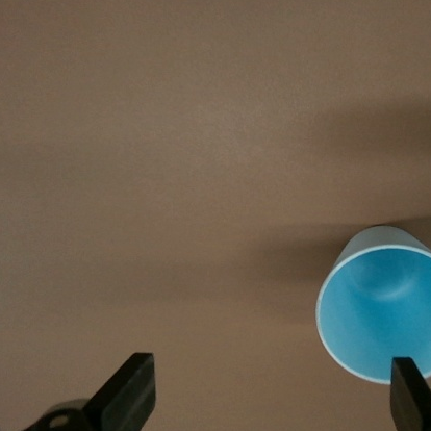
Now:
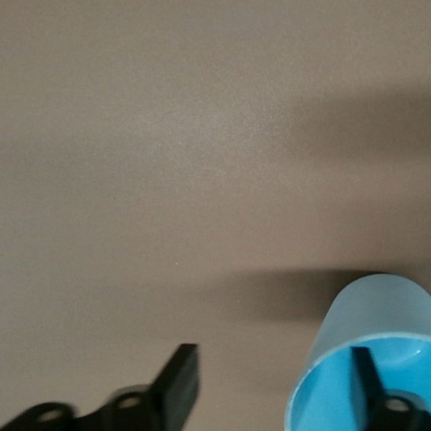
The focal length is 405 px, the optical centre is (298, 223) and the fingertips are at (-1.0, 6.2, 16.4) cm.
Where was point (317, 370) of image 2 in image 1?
[332, 283]
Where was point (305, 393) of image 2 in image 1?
[326, 300]
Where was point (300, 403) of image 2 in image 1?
[320, 307]
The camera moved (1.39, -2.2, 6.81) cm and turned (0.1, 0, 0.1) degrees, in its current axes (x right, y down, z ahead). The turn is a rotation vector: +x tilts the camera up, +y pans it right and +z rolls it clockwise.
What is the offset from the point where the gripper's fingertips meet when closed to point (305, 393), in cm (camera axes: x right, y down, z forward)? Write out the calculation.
In image 1: (326, 300)
Lens distortion: small
Corrected for the turn = (326, 300) rotated by (-0.1, 0, -0.1) degrees = (326, 301)
Parallax in y = 301 − 393 = -92 px
Pixels from centre = 301 − 223 = 78 px
Depth = (focal length × move down − pixels from centre × move ahead) ÷ parallax = (405 × (-2.2) − 78 × 6.81) ÷ (-92) = (-891 − 531.18) ÷ (-92) = -1422.18 ÷ (-92) = 15.5 cm
Right of the camera = (x − centre x) × depth ÷ focal length = (305 − 298) × 15.5 ÷ 405 = 0.3 cm
Down from the camera = (y − centre y) × depth ÷ focal length = (393 − 223) × 15.5 ÷ 405 = 6.5 cm
Offset = (right, down, depth) − fingertips = (0.3, 6.5, 15.5) − (-1.0, 6.2, 16.4) = (1.3, 0.3, -0.9) cm
Between the fingers? yes
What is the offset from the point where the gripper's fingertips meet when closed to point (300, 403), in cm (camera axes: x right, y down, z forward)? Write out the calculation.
In image 1: (320, 307)
Lens distortion: small
Corrected for the turn = (320, 307) rotated by (-0.1, 0, -0.1) degrees = (320, 308)
Parallax in y = 308 − 403 = -95 px
Pixels from centre = 308 − 223 = 85 px
Depth = (focal length × move down − pixels from centre × move ahead) ÷ parallax = (405 × (-2.2) − 85 × 6.81) ÷ (-95) = (-891 − 578.85) ÷ (-95) = -1469.85 ÷ (-95) = 15.5 cm
Right of the camera = (x − centre x) × depth ÷ focal length = (300 − 298) × 15.5 ÷ 405 = 0.1 cm
Down from the camera = (y − centre y) × depth ÷ focal length = (403 − 223) × 15.5 ÷ 405 = 6.9 cm
Offset = (right, down, depth) − fingertips = (0.1, 6.9, 15.5) − (-1.0, 6.2, 16.4) = (1.1, 0.7, -0.9) cm
Between the fingers? yes
